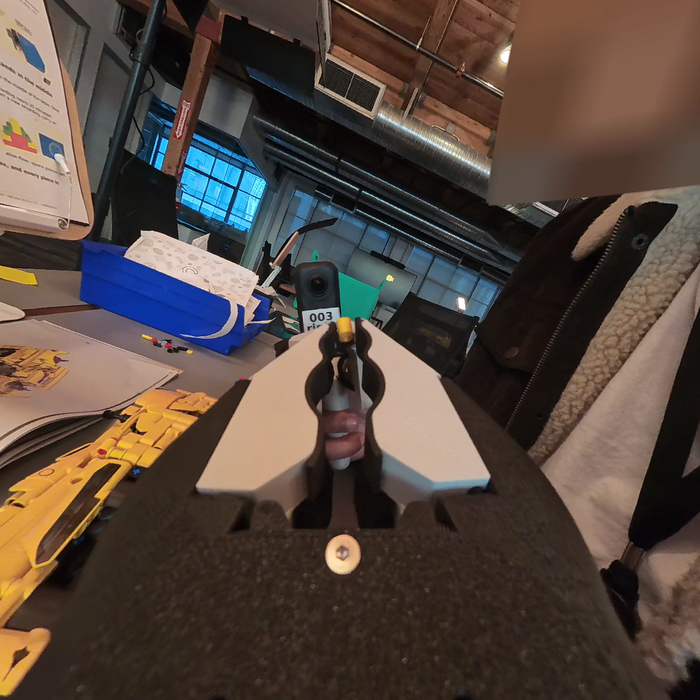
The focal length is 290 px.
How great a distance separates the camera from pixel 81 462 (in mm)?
177

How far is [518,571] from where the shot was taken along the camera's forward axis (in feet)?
0.157

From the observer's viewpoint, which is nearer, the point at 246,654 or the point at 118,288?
the point at 246,654

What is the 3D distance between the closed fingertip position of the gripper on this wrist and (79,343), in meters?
0.420

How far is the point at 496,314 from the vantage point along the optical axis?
0.351 m

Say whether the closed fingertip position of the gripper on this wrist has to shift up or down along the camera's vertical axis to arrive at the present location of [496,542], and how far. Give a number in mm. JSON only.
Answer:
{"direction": "down", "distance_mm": 50}

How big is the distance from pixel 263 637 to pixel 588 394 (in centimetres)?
27.3

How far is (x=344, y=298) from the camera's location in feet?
4.875

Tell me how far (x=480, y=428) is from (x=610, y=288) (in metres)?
0.224

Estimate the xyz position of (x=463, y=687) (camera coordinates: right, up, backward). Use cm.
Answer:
(1.5, -4.3, -3.7)

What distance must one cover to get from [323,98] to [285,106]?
220.9 cm

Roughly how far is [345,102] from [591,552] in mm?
3833

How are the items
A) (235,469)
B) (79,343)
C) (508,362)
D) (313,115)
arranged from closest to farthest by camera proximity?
(235,469)
(508,362)
(79,343)
(313,115)

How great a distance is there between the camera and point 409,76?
3.446 m

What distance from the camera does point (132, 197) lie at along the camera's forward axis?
1181 millimetres

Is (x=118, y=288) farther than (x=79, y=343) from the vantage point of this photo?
Yes

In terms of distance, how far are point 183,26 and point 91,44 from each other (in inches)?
44.13

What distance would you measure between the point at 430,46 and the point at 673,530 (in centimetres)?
364.7

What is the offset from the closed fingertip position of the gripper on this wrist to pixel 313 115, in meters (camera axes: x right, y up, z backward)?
(-0.574, 3.699, -4.495)

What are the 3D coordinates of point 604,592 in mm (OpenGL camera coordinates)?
(42, -41, -49)

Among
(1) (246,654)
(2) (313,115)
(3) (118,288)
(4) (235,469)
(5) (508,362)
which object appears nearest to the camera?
(1) (246,654)

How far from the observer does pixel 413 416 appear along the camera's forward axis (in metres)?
0.081

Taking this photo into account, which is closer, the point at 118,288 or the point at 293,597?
the point at 293,597

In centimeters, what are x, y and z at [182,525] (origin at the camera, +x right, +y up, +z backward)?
(-3.3, -3.4, -5.7)

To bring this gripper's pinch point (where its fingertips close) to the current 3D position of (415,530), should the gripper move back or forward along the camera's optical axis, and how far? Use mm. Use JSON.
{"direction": "back", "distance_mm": 100}

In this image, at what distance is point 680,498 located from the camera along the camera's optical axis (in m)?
0.172

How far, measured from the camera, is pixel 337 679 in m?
0.038
